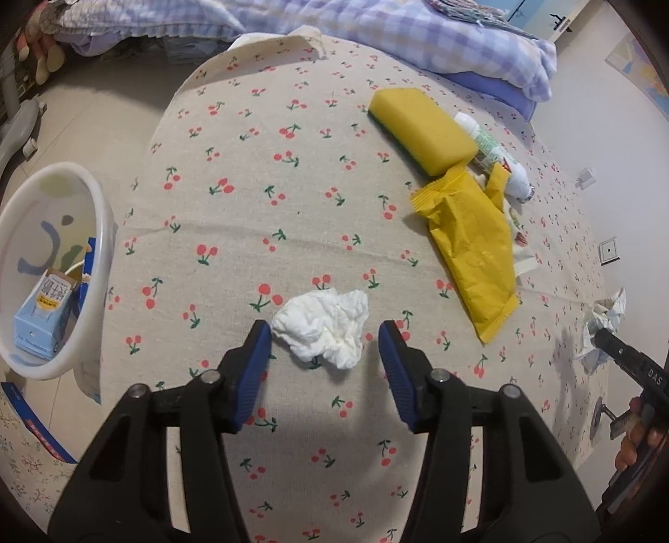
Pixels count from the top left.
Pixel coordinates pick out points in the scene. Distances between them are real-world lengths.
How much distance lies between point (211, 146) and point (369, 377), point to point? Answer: approx. 184 millimetres
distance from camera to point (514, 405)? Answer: approx. 55 millimetres
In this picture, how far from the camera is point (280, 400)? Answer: approx. 117 millimetres
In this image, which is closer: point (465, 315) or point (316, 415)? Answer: point (316, 415)
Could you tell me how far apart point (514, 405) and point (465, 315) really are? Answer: approx. 112 millimetres
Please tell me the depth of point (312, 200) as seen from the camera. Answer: approx. 157 millimetres
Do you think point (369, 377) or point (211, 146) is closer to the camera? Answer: point (369, 377)
